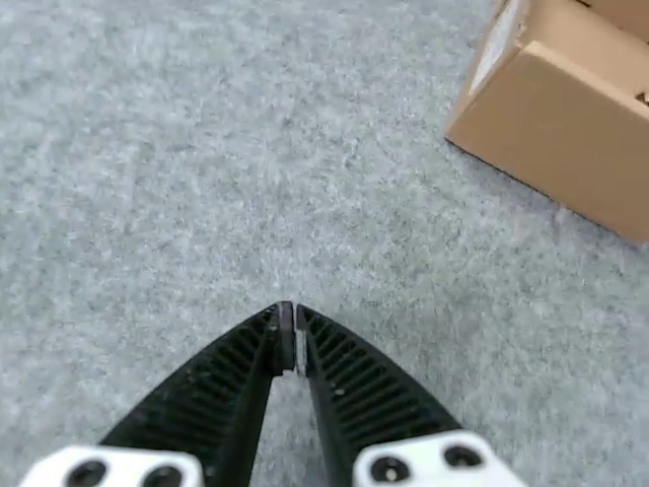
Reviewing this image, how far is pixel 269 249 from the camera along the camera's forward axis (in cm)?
19.5

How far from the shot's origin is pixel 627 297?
0.700ft

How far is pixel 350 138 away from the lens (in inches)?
8.78

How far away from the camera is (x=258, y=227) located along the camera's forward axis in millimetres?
198

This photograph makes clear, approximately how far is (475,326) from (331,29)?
0.546 ft

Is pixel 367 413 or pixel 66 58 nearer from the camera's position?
pixel 367 413

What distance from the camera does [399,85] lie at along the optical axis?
0.24 m

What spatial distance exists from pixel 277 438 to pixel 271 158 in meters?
0.12

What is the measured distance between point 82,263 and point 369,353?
12.8cm

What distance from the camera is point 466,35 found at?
264 mm

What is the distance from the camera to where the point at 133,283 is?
0.589 ft

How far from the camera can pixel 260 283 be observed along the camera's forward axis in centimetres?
18.8

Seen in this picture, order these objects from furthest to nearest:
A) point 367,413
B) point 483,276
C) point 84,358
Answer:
point 483,276 → point 84,358 → point 367,413

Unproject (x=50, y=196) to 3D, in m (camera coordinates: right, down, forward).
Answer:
(-0.107, -0.017, 0.189)

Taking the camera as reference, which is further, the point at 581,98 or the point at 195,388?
the point at 581,98

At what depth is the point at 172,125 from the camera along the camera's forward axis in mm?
211

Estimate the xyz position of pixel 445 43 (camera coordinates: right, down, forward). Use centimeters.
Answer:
(7.4, -10.8, 25.8)

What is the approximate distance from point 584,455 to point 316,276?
12.6 centimetres

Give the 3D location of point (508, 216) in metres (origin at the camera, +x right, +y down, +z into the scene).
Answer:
(0.093, -0.010, 0.220)

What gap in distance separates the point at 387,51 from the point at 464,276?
128 mm

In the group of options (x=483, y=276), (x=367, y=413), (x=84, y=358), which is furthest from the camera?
(x=483, y=276)

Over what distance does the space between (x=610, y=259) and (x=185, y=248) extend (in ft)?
0.65

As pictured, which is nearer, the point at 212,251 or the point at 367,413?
the point at 367,413
